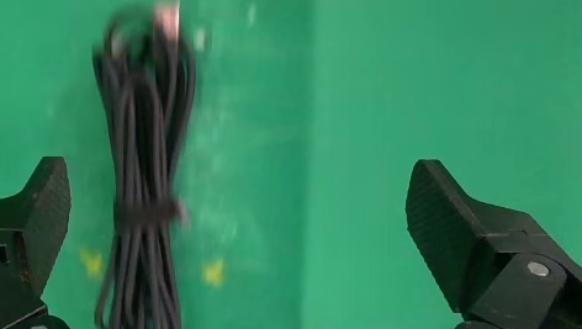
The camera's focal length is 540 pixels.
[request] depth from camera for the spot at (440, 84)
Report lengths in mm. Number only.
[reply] 259
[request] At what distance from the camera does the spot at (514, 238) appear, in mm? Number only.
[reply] 125
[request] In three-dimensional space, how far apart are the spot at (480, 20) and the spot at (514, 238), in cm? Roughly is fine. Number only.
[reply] 16
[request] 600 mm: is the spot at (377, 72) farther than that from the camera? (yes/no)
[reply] no
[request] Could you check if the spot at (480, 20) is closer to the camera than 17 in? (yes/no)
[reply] yes
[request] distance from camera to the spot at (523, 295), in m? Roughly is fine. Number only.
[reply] 0.10
